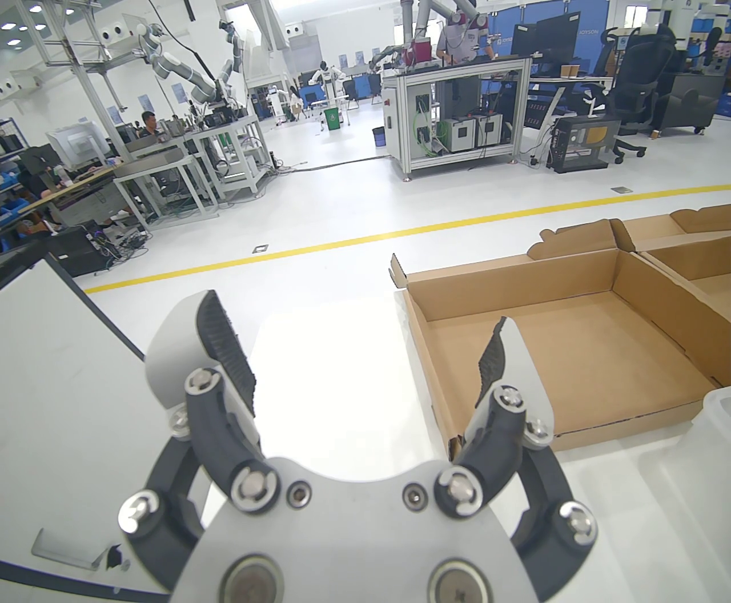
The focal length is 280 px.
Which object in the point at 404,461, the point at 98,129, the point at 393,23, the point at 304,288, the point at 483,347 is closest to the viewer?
the point at 404,461

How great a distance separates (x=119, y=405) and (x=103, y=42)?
4.91 m

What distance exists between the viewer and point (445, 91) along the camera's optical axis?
2.62m

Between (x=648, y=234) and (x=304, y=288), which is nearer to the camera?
(x=648, y=234)

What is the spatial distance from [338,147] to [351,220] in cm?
274.6

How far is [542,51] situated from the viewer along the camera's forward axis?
2.25 metres

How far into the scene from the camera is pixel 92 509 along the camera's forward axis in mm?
383

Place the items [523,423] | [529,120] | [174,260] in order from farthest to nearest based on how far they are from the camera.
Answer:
[529,120], [174,260], [523,423]

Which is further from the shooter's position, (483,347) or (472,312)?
(472,312)

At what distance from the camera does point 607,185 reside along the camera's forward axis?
2118 millimetres

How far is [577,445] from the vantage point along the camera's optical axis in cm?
24.5

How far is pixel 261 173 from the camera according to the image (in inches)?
141.39

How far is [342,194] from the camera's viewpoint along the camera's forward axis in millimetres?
2886

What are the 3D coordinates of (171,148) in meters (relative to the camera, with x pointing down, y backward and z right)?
(-1.893, -3.152, -2.234)

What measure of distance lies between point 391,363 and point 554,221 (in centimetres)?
209.0

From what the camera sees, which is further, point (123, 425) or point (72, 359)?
point (123, 425)

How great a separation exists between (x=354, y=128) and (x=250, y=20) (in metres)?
2.24

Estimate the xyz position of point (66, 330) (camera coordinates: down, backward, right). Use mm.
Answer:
(40, -405, -462)

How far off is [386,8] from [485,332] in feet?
20.97

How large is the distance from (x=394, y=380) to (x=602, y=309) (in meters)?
0.31

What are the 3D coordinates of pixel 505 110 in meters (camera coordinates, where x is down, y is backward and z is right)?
(-2.053, -2.754, 1.569)

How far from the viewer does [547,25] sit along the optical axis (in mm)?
2119

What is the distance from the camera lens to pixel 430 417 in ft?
1.01
